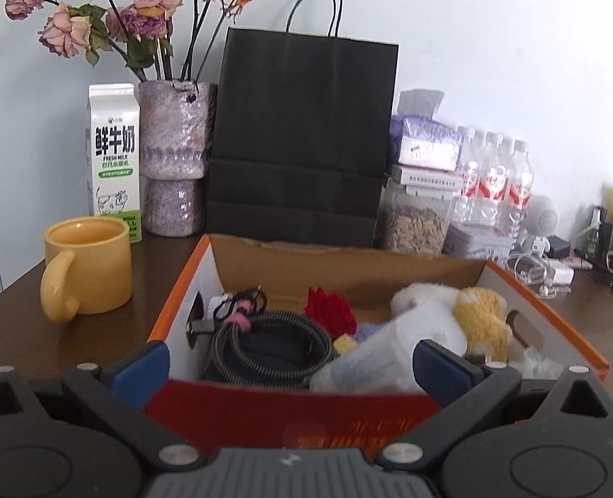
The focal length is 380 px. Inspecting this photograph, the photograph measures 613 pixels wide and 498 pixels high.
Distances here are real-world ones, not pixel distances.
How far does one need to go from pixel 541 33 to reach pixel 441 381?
78.1 centimetres

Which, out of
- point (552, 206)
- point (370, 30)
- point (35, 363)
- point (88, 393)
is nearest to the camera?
point (88, 393)

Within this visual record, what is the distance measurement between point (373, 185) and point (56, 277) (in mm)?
428

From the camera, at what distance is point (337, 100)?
511 millimetres

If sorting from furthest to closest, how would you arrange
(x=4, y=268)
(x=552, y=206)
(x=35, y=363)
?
(x=4, y=268) → (x=552, y=206) → (x=35, y=363)

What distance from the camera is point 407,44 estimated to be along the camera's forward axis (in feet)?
1.900

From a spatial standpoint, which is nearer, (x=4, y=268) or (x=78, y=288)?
(x=78, y=288)

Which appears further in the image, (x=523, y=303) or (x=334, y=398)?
(x=523, y=303)

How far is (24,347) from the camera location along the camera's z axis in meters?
0.265

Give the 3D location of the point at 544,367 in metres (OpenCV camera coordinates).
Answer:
(0.184, 0.090, 0.242)

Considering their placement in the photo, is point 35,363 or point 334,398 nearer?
point 334,398

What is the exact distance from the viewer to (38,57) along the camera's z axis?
0.543m

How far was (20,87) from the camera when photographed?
1.837 ft

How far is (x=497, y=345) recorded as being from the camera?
11.51 inches

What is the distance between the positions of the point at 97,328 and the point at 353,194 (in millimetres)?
386

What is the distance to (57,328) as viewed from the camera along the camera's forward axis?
303 millimetres

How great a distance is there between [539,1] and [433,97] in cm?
40.3

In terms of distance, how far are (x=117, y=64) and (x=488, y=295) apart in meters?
0.677

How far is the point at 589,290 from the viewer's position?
0.551 metres

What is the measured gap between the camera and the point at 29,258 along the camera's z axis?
684mm

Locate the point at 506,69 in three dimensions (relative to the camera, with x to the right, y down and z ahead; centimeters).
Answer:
(38.1, -33.7, 59.3)

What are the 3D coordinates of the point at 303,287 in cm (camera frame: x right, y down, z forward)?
(-0.4, 4.1, 41.0)

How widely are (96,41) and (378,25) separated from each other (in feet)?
1.481
